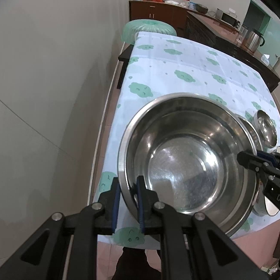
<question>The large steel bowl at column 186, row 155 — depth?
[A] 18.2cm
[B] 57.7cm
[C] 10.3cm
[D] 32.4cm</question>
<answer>A</answer>
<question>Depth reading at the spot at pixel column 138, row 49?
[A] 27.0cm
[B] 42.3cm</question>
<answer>B</answer>
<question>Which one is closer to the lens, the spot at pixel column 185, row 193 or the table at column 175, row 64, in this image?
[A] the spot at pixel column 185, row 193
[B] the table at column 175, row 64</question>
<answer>A</answer>
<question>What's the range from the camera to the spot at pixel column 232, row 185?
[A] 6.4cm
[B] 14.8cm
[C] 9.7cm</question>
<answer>B</answer>
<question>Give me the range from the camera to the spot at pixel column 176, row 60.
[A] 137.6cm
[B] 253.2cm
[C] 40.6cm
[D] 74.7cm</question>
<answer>C</answer>
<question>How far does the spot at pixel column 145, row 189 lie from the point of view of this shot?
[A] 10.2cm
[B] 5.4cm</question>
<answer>A</answer>
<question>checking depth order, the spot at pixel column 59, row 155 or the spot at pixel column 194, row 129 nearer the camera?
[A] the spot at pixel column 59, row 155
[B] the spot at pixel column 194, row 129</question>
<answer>B</answer>
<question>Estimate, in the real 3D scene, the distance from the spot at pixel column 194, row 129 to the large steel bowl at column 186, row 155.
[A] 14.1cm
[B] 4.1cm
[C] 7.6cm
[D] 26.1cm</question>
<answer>B</answer>
